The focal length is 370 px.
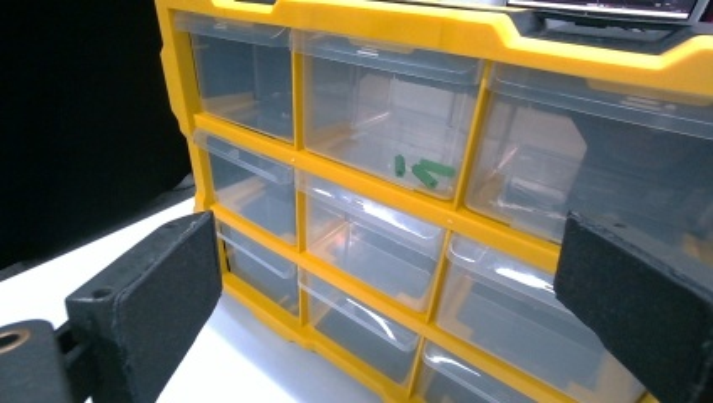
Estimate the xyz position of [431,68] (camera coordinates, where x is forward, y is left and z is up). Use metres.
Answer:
(0.177, -0.037, 0.065)

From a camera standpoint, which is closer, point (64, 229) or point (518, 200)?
point (518, 200)

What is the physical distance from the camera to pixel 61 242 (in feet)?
4.083

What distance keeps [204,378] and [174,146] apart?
131.4 cm

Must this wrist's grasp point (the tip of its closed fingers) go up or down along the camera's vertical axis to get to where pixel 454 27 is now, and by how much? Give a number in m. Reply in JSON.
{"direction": "up", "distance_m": 0.083}

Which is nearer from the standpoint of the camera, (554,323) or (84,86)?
(554,323)

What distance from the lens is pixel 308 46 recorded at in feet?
0.700

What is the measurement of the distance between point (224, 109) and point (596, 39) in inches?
10.13

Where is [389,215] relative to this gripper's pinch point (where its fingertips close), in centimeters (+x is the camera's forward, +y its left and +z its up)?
(12.1, -1.3, -0.3)

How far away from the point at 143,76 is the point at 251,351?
1220 millimetres

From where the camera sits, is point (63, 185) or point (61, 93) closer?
point (61, 93)

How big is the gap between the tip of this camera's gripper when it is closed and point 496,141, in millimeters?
100

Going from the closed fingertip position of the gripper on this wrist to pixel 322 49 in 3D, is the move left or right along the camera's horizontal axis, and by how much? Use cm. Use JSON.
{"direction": "left", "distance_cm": 2.8}

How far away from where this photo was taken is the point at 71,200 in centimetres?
121.6

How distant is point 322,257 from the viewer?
30.5 cm

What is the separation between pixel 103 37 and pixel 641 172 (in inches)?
54.48

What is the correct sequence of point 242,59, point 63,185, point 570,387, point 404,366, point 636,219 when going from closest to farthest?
point 636,219 < point 570,387 < point 242,59 < point 404,366 < point 63,185

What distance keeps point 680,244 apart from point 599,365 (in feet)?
0.261

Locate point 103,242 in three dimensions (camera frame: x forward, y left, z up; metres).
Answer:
(0.489, 0.340, -0.056)

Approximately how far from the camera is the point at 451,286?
0.232 metres

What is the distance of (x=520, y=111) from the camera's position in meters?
0.168

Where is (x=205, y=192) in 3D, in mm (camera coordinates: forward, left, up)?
(361, 148, 9)

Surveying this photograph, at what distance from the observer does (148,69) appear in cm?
124.6

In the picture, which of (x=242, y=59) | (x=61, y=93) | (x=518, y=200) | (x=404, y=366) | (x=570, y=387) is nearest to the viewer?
(x=518, y=200)

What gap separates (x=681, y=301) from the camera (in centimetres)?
6.2

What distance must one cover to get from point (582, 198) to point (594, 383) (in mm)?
109

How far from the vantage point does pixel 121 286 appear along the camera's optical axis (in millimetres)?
62
